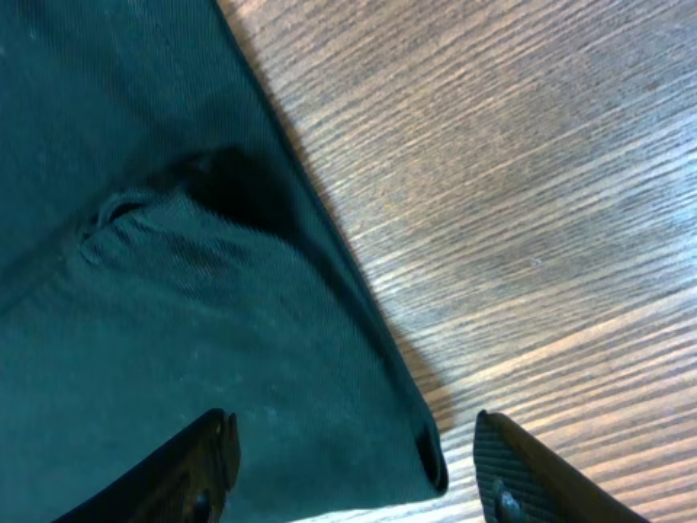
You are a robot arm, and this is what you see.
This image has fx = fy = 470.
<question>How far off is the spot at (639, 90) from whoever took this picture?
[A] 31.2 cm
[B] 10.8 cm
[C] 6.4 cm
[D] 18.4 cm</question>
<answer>[B] 10.8 cm</answer>
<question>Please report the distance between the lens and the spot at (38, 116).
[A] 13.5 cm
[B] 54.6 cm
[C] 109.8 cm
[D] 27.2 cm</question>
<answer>[A] 13.5 cm</answer>
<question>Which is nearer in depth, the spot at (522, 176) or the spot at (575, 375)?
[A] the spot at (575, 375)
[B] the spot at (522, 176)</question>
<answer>[B] the spot at (522, 176)</answer>
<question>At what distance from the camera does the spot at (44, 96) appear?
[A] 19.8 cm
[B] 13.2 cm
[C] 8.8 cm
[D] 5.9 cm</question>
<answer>[B] 13.2 cm</answer>
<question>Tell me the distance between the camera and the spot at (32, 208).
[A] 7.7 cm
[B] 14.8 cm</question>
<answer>[B] 14.8 cm</answer>
